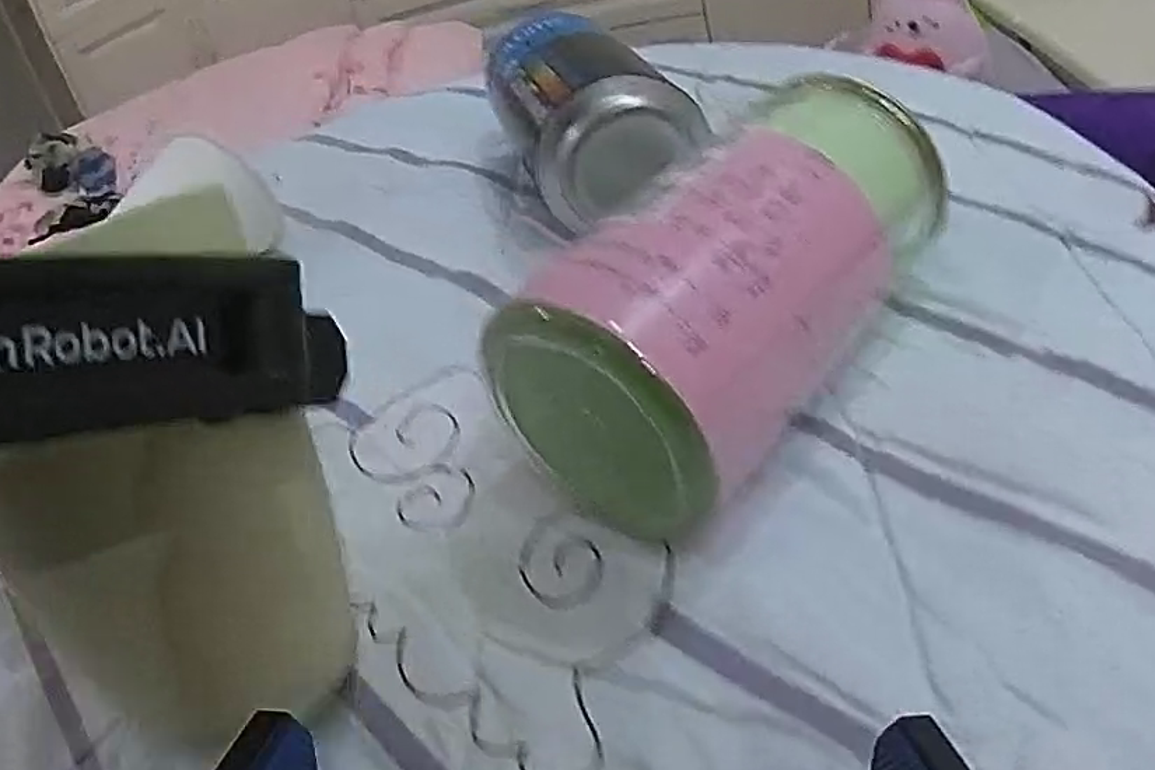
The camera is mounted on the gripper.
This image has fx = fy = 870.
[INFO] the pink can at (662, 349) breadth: 5.7cm.
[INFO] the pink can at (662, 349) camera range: 16.4cm.
